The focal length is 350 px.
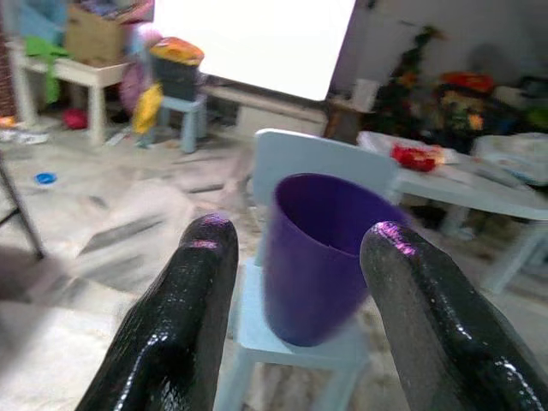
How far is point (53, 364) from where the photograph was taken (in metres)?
0.83

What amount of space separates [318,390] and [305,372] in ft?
0.19

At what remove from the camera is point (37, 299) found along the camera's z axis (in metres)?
0.97

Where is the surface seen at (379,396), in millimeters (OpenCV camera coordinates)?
(285, 535, 954)

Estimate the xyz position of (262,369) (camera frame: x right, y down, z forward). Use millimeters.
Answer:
(-40, 453, 940)

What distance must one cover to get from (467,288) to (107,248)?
1.28m

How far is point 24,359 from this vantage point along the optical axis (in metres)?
0.83

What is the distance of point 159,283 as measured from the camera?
0.07 metres

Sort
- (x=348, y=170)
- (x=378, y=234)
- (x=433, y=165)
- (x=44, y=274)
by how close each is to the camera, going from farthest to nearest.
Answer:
(x=433, y=165), (x=44, y=274), (x=348, y=170), (x=378, y=234)

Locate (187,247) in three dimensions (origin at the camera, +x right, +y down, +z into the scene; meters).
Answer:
(-0.020, 0.010, 0.077)

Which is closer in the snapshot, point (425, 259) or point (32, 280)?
point (425, 259)

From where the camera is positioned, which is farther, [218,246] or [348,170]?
[348,170]

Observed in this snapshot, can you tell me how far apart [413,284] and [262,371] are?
3.184ft

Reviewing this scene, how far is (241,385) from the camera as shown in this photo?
2.514 feet

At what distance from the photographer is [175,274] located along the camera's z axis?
0.07 m

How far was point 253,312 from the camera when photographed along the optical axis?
755 millimetres

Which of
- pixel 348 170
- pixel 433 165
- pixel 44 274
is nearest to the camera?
pixel 348 170

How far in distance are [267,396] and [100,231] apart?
2.670 feet

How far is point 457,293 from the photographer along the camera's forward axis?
65 millimetres

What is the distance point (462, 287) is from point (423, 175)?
129.6cm

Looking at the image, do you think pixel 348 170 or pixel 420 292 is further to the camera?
pixel 348 170

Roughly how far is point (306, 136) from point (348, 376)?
1.806ft

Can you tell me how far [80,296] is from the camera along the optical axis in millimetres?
1003
